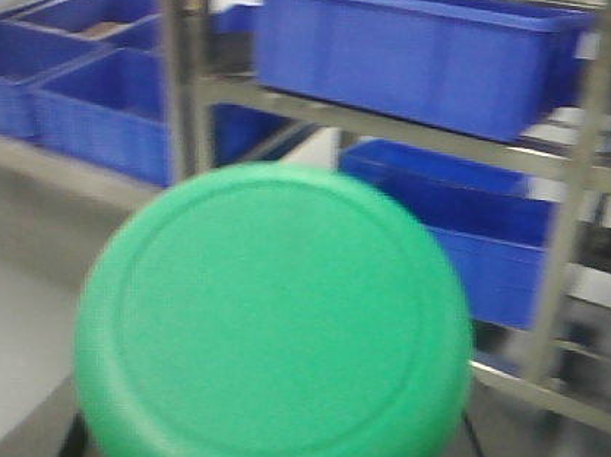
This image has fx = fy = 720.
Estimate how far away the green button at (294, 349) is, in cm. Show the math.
Actual size ≈ 4.0 cm
Edges: (76, 349), (469, 349)
Apparent size = 469 - 76 = 393 px
Distance from the camera = focal length × actual size / apparent size = 720 × 4.0 / 393 = 7.3 cm
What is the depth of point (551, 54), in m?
0.98
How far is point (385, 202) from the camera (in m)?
0.08
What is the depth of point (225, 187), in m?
0.08
